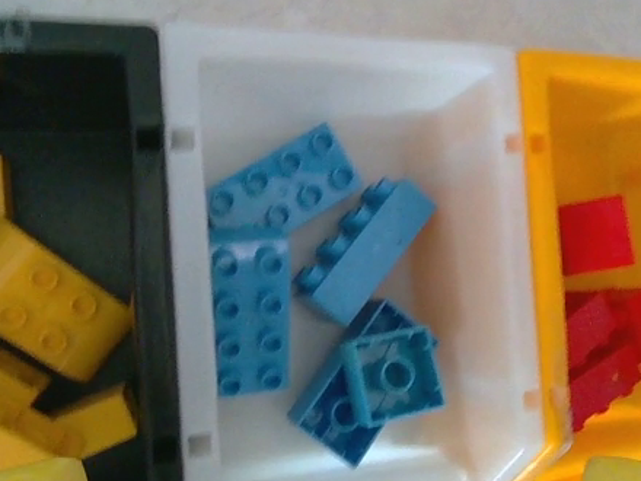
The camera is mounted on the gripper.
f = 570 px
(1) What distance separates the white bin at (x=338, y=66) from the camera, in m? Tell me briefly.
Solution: The range from the camera to the white bin at (x=338, y=66) is 0.188m.
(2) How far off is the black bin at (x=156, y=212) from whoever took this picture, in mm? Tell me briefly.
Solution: The z-distance from the camera to the black bin at (x=156, y=212) is 165mm.
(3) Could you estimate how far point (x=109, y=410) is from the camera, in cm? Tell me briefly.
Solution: Point (x=109, y=410) is at a depth of 19.9cm.
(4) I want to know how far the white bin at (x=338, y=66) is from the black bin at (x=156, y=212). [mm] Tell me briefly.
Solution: The Euclidean distance from the white bin at (x=338, y=66) to the black bin at (x=156, y=212) measures 75mm.
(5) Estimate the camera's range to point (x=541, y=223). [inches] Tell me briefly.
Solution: Seen from the camera, point (x=541, y=223) lies at a depth of 7.8in.
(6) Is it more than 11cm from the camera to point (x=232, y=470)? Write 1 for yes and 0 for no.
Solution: 1
